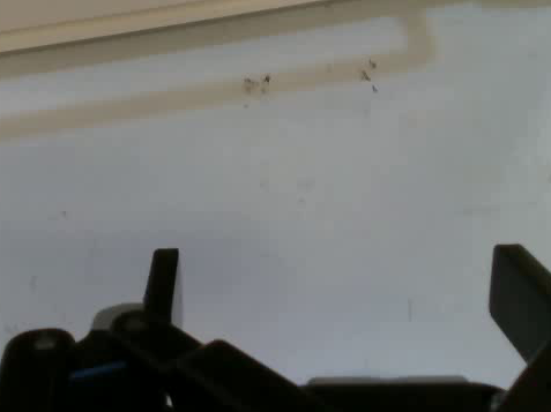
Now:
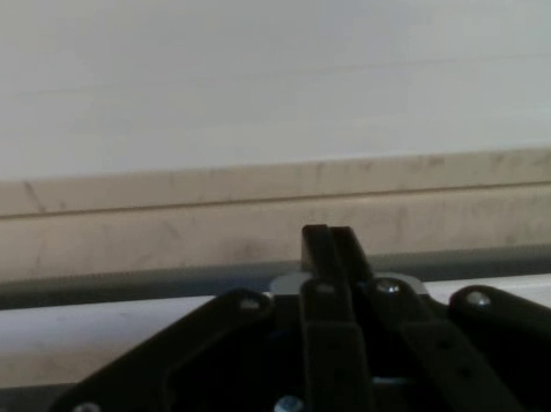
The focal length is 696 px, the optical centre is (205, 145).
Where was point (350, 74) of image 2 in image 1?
out of view
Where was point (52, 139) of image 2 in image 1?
out of view
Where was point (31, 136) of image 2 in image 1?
out of view
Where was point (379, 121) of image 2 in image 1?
out of view
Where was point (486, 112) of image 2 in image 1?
out of view
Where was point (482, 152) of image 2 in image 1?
out of view
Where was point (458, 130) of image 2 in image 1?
out of view
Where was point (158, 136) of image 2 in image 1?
out of view
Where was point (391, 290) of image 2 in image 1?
on the gripper
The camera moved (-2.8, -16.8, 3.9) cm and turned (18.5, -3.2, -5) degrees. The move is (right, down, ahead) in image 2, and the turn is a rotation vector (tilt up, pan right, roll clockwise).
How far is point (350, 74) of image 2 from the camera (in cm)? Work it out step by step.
Same point in image 1: out of view, so can't triangulate
Depth by eye ≈ 28.4 cm
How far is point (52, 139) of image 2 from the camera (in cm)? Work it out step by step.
Same point in image 1: out of view, so can't triangulate
Depth by eye ≈ 25.3 cm
